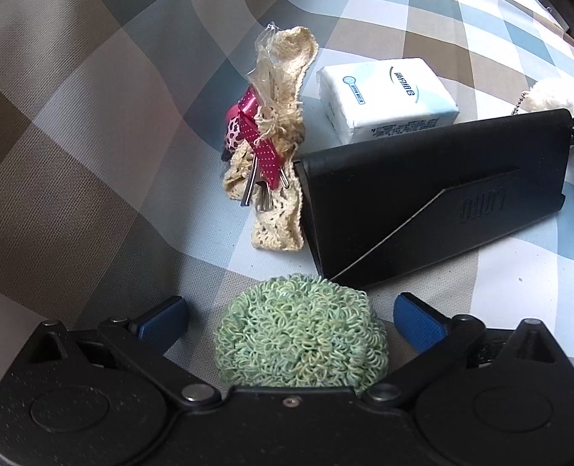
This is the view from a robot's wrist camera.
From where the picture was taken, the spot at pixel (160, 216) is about 147mm away.
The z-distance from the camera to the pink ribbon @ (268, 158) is 132mm.
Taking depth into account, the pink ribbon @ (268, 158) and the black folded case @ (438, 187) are 72mm apart.
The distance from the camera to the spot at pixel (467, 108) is 186mm.
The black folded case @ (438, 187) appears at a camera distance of 115mm.
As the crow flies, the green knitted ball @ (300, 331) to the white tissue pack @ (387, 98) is 129mm.
